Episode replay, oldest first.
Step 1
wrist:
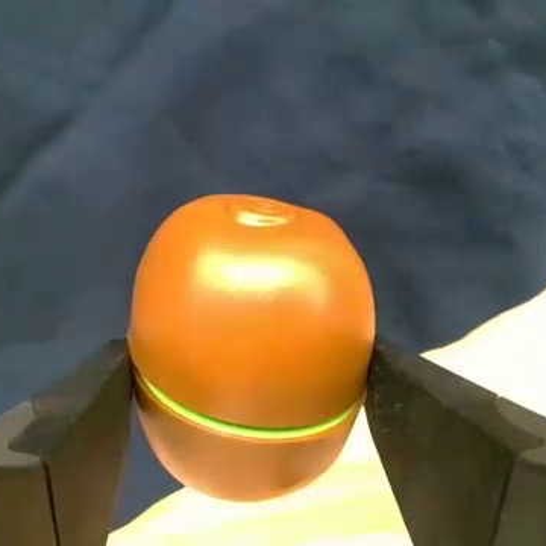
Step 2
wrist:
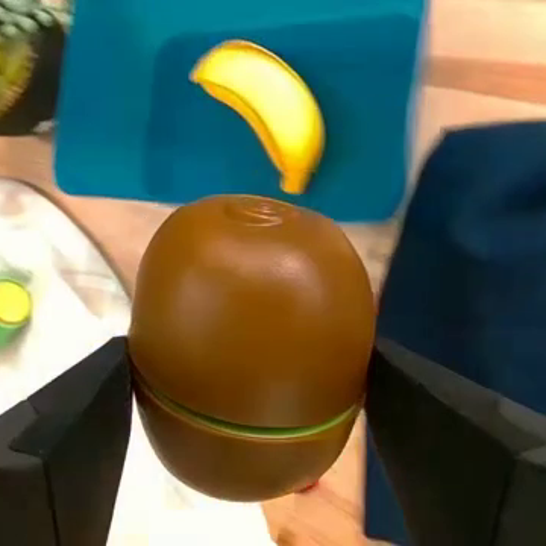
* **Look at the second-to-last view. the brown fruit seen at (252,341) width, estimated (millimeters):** 46
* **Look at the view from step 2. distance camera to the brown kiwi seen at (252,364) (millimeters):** 84
